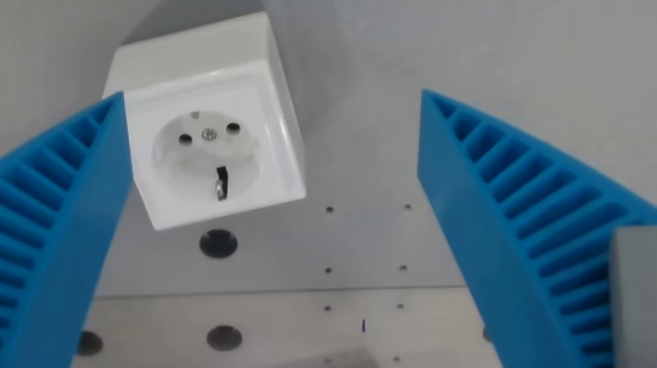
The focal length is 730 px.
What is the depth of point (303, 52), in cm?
29.9
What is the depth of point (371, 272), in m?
0.35
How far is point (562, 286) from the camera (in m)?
0.10
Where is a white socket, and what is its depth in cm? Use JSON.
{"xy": [212, 118], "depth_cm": 27.3}
